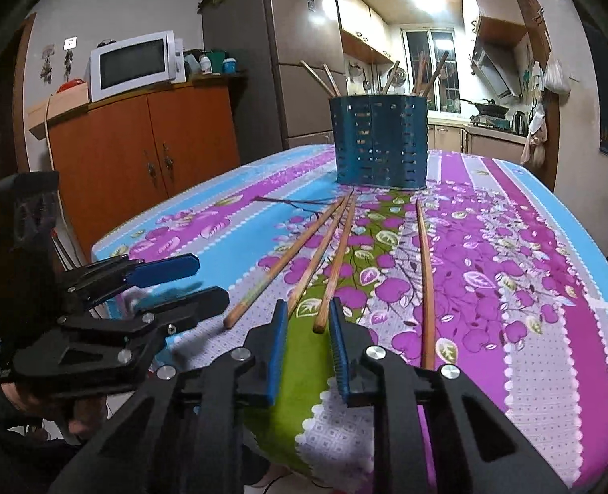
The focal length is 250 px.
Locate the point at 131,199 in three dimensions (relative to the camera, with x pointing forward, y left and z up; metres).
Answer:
(0.731, 0.641, 0.176)

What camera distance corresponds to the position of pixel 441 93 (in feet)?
8.49

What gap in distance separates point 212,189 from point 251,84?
0.82 m

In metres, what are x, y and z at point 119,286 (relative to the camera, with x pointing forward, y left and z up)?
(0.140, 0.135, -0.029)

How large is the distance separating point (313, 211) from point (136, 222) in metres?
0.34

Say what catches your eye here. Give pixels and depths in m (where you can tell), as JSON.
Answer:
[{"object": "table", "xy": [547, 264]}, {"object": "perforated dark-blue metal utensil holder", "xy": [381, 143], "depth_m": 0.309}]

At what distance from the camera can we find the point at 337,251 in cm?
21.1

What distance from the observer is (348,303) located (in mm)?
156

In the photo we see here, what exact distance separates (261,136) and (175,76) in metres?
0.51

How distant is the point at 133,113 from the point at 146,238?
703 millimetres

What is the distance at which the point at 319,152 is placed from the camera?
2.230 feet

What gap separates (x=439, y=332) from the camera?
0.12 m

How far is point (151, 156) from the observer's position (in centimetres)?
76.0

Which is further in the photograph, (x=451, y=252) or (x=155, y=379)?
(x=451, y=252)

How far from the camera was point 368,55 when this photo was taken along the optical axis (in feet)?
7.36

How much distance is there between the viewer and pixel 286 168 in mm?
538

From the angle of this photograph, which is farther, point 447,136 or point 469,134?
point 447,136

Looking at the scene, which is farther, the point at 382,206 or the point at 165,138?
the point at 165,138
